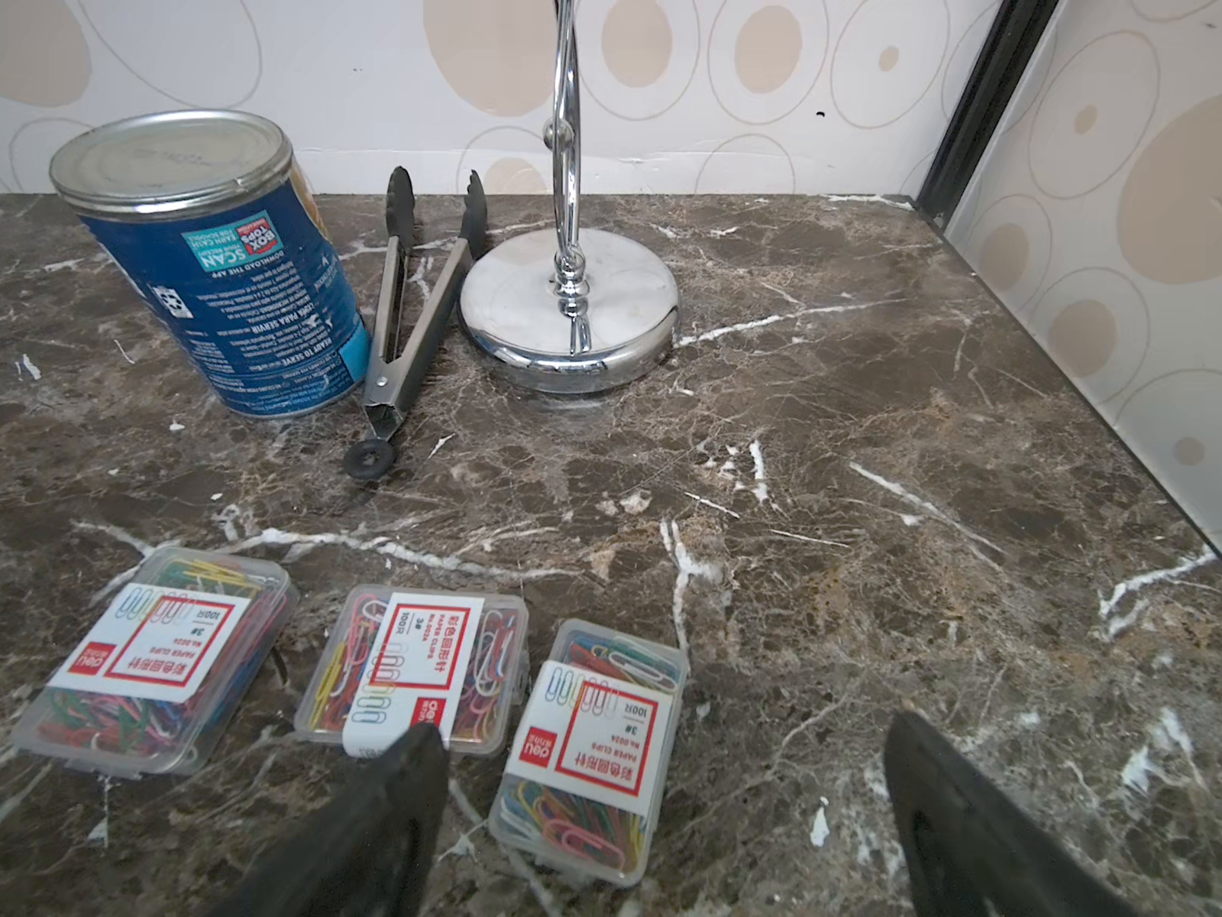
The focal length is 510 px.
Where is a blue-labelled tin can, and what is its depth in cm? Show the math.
Pixel: (186, 186)
Edge pixels: (153, 310), (307, 189)
Apparent size = √((307 - 153)² + (310 - 189)²) = 196 px
True size ≈ 8.3 cm
Distance = focal length × true size / apparent size = 510 × 8.3 / 196 = 21.6 cm
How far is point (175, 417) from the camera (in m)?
0.273
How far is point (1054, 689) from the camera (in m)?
0.223
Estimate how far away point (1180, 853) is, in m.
0.190
